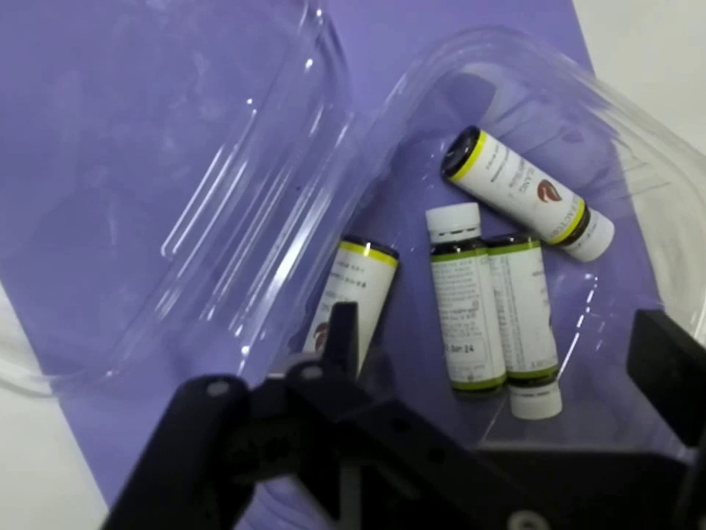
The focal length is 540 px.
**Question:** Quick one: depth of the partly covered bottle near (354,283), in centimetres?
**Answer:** 20 cm

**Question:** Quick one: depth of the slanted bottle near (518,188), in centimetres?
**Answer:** 22 cm

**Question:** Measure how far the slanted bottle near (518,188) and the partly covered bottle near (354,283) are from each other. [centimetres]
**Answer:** 8 cm

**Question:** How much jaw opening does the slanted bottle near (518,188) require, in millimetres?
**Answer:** 23 mm

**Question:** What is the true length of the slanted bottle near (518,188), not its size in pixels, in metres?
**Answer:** 0.08 m

